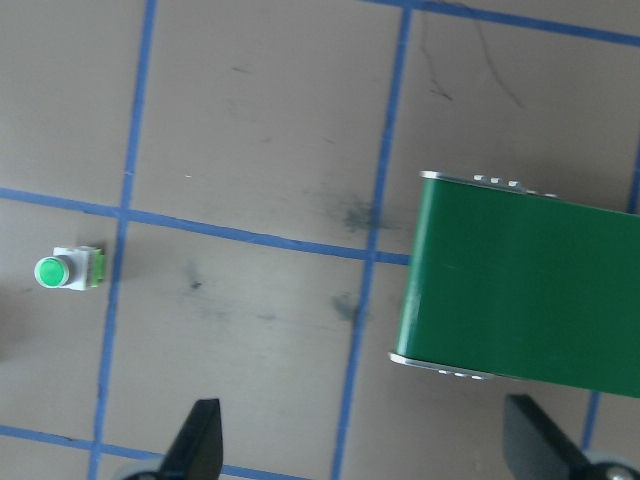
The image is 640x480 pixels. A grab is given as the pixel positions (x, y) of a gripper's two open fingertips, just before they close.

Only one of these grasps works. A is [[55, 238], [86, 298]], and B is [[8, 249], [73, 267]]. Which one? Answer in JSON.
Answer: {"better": "A", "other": "finger_hits_object"}

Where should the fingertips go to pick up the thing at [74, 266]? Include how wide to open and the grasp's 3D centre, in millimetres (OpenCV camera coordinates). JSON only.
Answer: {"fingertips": [[40, 258], [105, 277]], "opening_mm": 62, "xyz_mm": [-230, 28, 421]}

